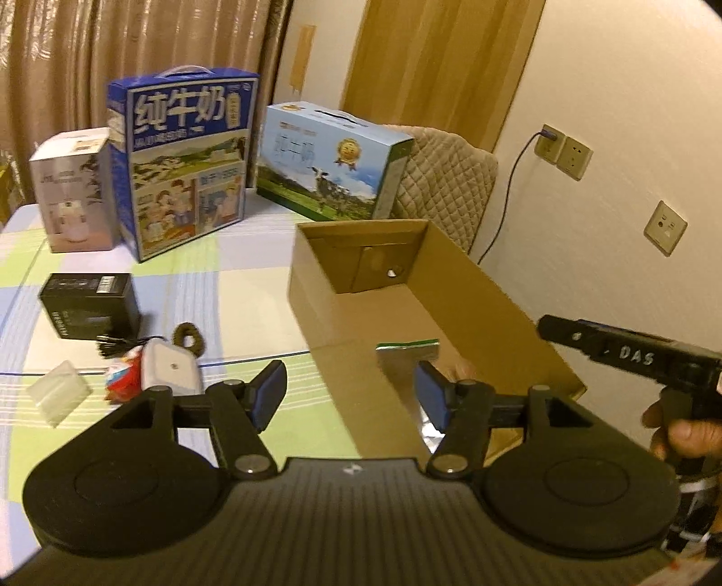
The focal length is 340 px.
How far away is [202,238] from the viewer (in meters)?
0.544

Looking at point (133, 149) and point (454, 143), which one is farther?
point (454, 143)

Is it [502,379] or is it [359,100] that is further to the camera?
[359,100]

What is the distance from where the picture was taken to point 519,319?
0.369 metres

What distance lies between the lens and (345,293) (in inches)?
20.34

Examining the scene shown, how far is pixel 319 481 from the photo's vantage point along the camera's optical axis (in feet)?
0.182

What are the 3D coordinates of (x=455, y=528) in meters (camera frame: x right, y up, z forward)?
(0.017, -0.039, 0.043)

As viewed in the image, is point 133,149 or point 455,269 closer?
point 133,149

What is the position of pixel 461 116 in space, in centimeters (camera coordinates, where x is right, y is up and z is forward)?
(29.1, 45.1, 78.1)

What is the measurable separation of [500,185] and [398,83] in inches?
17.13

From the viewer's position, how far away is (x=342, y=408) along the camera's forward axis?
34.5 cm

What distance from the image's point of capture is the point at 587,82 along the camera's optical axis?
565 millimetres

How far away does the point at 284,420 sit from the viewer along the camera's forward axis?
34.2cm

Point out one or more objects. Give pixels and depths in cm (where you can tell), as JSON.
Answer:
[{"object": "white charger", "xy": [174, 370], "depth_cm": 31.2}, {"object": "clear packet", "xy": [59, 397]}, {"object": "open cardboard box", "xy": [474, 289], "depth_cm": 43.4}, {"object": "white box", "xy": [75, 189], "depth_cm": 36.7}, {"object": "brown hair tie", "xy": [190, 338]}, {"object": "red packet", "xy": [122, 381], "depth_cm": 28.0}]

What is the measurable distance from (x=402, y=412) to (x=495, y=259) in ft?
2.734

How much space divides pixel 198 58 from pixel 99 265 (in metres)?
1.114

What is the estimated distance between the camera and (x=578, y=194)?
2.194 feet

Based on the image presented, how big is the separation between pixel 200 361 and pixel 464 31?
874 millimetres
